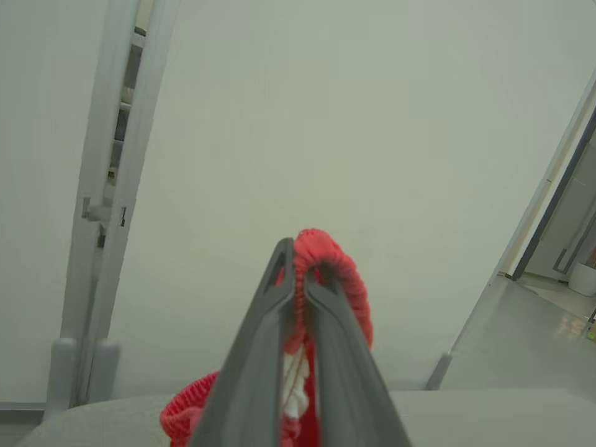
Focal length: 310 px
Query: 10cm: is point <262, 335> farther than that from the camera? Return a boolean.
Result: false
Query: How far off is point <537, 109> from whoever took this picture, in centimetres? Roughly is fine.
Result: That's 75cm.
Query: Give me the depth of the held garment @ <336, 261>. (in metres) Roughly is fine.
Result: I'd estimate 0.09m.
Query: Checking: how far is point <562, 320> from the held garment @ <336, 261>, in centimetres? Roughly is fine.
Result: 371cm
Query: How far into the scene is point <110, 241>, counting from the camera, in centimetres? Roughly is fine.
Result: 50cm, roughly.
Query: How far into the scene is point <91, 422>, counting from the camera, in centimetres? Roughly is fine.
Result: About 31cm.
